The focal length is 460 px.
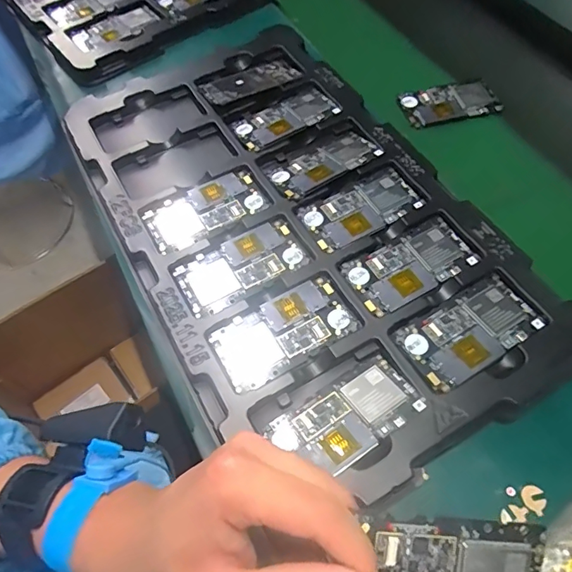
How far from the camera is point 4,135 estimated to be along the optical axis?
981mm

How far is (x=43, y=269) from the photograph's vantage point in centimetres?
131.8

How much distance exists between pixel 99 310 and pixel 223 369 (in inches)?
12.12

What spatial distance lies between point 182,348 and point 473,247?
297 mm

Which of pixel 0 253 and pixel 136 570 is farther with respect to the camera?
pixel 0 253

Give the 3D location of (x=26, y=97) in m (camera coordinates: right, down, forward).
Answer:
(-0.520, -0.378, 0.933)

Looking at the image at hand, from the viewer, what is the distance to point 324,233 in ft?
1.57

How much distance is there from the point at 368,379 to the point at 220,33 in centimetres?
53.6

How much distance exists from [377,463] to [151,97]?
1.639 feet

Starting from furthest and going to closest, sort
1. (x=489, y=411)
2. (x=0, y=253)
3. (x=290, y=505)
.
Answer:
(x=0, y=253) → (x=489, y=411) → (x=290, y=505)

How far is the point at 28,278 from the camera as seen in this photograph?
1307 mm

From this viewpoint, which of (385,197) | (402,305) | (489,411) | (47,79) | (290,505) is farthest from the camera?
(47,79)

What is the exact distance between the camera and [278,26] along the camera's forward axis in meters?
0.63

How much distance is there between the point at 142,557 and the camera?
221 mm

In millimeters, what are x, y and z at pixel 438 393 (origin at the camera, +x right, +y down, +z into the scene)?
(125, 88, 383)

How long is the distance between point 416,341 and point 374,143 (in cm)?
24.7

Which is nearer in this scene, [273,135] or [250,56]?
[273,135]

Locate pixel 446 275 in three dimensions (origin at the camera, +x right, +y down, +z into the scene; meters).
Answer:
(0.154, -0.010, 0.447)

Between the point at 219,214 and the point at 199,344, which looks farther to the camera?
the point at 219,214

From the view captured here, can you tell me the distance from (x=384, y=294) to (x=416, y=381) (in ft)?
0.29

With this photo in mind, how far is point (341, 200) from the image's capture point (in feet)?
1.63

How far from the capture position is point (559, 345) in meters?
0.40

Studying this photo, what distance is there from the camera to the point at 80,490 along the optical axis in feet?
0.86
